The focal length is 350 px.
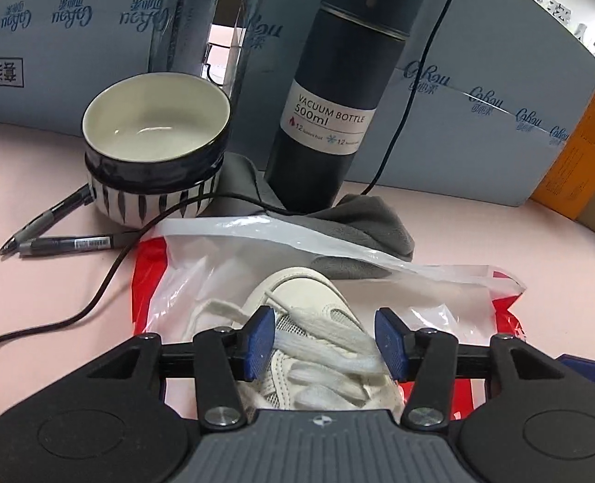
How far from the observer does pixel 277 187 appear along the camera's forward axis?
28.2 cm

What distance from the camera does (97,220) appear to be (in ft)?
0.81

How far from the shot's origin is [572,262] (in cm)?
42.2

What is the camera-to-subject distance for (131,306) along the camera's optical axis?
0.680 feet

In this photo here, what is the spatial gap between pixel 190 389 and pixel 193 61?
0.37 meters

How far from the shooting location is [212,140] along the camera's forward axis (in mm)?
221

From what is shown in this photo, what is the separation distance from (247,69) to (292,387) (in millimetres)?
251

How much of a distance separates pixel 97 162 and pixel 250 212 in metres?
0.12

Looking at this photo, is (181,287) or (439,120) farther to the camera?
(439,120)

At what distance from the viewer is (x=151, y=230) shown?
0.725ft

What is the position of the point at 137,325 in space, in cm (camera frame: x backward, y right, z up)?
(-17.5, -8.9, -4.7)

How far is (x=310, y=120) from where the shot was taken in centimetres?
23.5

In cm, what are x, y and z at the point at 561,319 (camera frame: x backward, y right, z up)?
(-31.4, 30.8, -9.6)

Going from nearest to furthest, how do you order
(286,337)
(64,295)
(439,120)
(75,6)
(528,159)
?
(286,337), (64,295), (75,6), (439,120), (528,159)

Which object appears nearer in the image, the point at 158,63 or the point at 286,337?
the point at 286,337

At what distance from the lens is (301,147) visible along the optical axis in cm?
25.1

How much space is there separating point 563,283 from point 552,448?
18.01 inches

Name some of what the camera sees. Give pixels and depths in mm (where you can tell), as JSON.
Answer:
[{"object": "dark vacuum bottle", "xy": [335, 116], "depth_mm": 229}, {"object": "black cable", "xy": [104, 287]}, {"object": "red-and-clear plastic bag", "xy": [437, 296]}, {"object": "white sneaker", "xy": [322, 296], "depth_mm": 180}, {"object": "grey cloth", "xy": [368, 218], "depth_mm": 260}]
